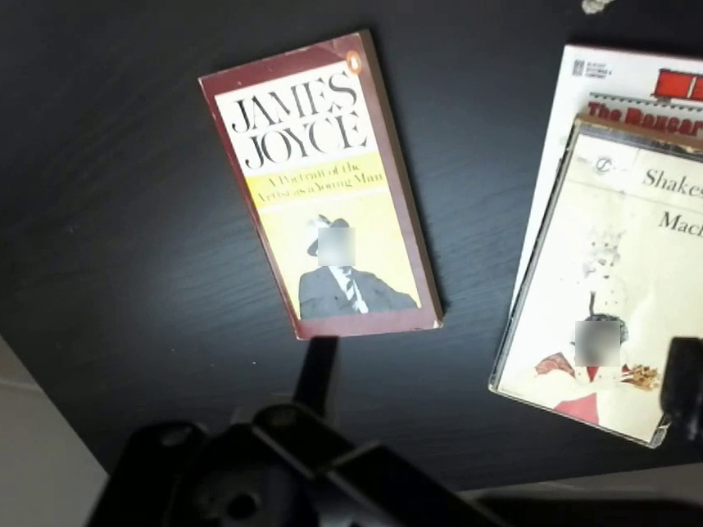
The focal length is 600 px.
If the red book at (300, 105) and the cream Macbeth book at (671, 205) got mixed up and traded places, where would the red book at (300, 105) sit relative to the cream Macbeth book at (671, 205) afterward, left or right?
right

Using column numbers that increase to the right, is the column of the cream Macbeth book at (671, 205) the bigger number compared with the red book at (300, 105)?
yes

